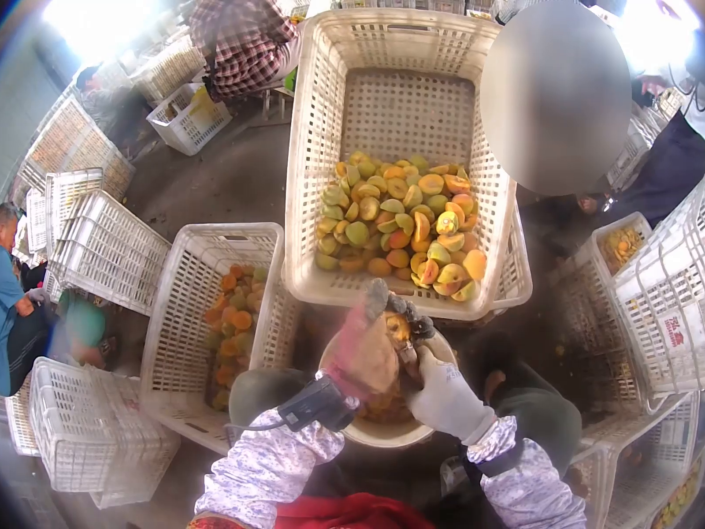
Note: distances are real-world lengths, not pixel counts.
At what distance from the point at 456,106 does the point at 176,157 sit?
1454 mm

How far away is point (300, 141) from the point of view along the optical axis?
0.400 metres

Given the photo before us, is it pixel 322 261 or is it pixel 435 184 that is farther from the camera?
pixel 322 261

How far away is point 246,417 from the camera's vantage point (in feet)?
0.971

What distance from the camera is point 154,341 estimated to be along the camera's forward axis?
53.3cm

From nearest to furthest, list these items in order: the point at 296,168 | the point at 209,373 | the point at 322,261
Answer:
the point at 296,168
the point at 322,261
the point at 209,373

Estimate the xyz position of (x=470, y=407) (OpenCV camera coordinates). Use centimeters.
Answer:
(12.0, 14.5, 23.2)

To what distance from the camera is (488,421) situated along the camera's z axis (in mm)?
218

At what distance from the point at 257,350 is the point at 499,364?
594mm

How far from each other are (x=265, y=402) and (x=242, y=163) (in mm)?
1069

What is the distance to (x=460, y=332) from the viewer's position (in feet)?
2.338

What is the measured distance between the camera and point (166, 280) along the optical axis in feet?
1.951

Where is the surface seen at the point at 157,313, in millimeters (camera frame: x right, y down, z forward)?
(-502, 115, 555)

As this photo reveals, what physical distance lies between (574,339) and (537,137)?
86.9 cm

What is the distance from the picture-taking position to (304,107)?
38.1 centimetres

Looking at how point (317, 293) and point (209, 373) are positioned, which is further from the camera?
point (209, 373)

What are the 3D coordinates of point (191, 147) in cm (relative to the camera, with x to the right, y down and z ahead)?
(-84.9, -62.0, 114.5)

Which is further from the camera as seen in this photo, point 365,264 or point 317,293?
point 365,264

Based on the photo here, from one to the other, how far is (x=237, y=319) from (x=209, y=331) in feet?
0.510

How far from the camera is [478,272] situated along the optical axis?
17.39 inches

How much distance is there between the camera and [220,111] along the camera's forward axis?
1.176 m

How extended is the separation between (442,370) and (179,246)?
699 mm

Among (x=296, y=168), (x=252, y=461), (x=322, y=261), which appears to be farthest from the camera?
(x=322, y=261)
